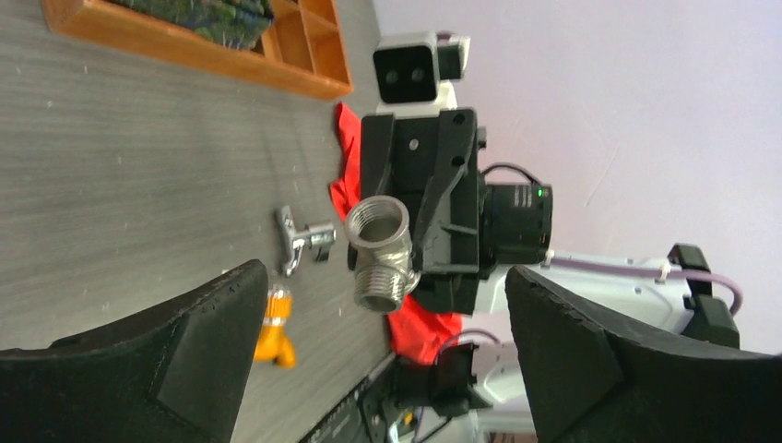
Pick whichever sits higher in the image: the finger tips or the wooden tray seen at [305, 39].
the wooden tray seen at [305, 39]

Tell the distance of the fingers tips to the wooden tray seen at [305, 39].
approximately 17.0 inches

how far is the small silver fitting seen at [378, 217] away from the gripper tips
approximately 1.2 inches

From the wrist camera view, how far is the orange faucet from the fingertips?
approximately 11.0 inches

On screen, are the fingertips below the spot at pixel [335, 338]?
no

